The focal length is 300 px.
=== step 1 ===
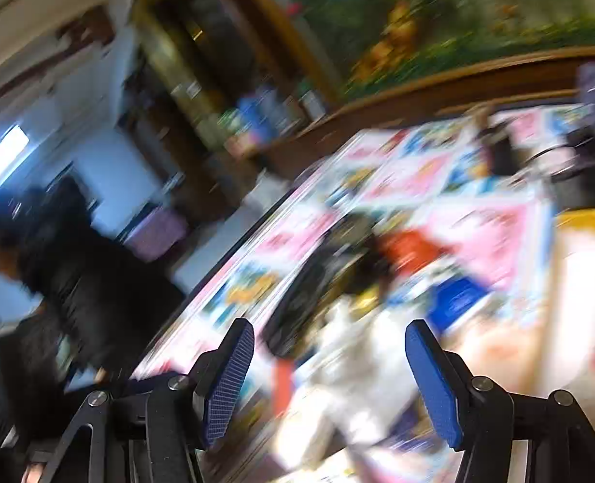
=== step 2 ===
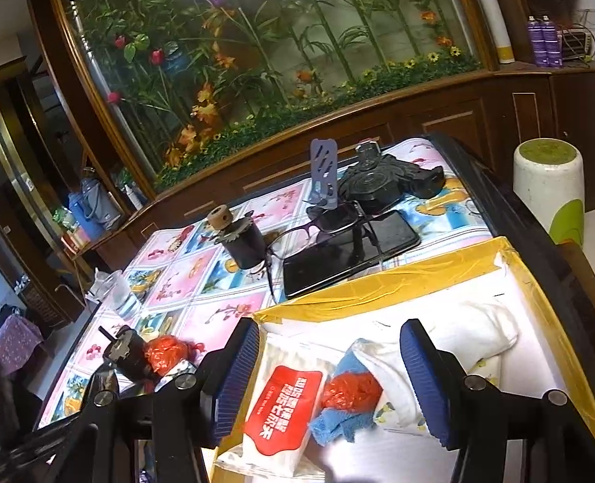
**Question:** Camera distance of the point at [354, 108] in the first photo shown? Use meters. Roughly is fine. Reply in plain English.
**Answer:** The distance from the camera to the point at [354, 108] in the first photo shown is 1.4 metres.

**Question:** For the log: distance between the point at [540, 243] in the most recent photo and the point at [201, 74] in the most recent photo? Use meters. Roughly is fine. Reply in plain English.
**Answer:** The actual distance between the point at [540, 243] in the most recent photo and the point at [201, 74] in the most recent photo is close to 1.4 metres.

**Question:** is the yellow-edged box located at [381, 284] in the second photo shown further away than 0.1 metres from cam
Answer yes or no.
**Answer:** Yes

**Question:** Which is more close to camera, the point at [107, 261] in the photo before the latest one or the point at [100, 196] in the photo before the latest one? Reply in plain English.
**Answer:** Comparing the point at [107, 261] in the photo before the latest one with the point at [100, 196] in the photo before the latest one, the nearer to the camera is the point at [107, 261] in the photo before the latest one.

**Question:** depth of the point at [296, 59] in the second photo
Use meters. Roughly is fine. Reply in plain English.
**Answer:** The point at [296, 59] in the second photo sits 1.1 metres from the camera.

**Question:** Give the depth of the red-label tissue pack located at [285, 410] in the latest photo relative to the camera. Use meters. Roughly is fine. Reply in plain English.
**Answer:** Along the camera's viewing axis, the red-label tissue pack located at [285, 410] in the latest photo is 0.2 metres out.

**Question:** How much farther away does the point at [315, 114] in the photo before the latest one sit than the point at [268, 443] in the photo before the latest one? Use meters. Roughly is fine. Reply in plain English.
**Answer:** Compared with the point at [268, 443] in the photo before the latest one, the point at [315, 114] in the photo before the latest one is farther from the lens by 1.4 metres.

